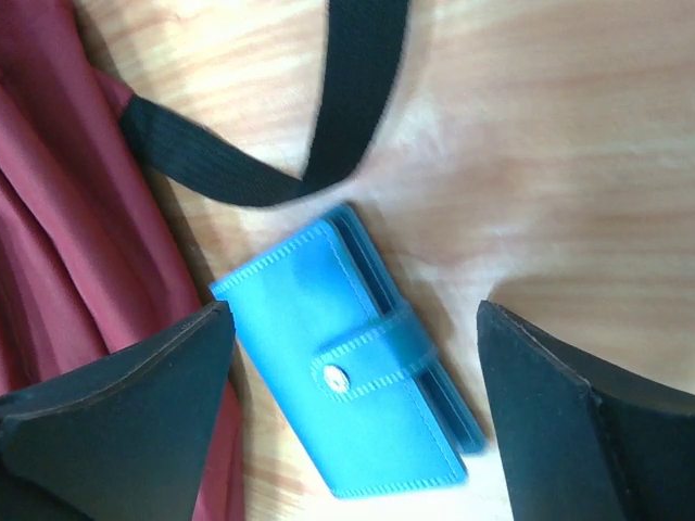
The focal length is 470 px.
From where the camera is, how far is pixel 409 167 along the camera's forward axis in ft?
0.49

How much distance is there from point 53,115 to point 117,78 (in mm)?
34

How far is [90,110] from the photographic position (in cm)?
19.5

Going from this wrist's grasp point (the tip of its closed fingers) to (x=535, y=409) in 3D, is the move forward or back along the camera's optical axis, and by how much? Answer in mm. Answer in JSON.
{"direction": "back", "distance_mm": 49}

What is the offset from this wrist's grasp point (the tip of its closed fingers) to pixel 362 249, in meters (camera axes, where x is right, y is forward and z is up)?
(0.009, 0.010, 0.021)

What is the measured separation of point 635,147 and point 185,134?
16.1 centimetres

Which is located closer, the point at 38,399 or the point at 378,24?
the point at 38,399

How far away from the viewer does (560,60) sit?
0.12m

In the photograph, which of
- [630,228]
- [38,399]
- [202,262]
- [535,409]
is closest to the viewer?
[38,399]

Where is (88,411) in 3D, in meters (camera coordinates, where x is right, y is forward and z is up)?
(-0.040, 0.072, -0.023)

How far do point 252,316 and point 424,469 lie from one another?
0.09 m

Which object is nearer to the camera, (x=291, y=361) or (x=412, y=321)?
(x=412, y=321)

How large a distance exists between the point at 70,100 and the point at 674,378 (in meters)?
0.24

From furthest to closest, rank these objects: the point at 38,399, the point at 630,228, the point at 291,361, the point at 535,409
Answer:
the point at 291,361 > the point at 630,228 > the point at 535,409 > the point at 38,399

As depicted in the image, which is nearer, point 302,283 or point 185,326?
point 185,326

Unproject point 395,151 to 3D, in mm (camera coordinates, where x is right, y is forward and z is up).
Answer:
(16, 149, 35)

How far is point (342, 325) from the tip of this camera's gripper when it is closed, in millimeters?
16

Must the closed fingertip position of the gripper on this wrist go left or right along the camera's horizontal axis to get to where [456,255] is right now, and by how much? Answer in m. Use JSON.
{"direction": "right", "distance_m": 0.039}

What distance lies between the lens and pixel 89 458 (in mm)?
73

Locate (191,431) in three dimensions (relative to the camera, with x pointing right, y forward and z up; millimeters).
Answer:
(-38, 115, -42)

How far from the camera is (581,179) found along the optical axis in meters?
0.12

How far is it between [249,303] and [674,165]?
146 mm

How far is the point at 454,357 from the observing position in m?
0.16

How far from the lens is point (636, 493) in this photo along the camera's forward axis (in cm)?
6.5

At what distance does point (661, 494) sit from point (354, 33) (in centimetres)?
11.1

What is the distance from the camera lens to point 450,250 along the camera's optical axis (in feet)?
0.49

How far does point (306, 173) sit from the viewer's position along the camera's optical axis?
13.4cm
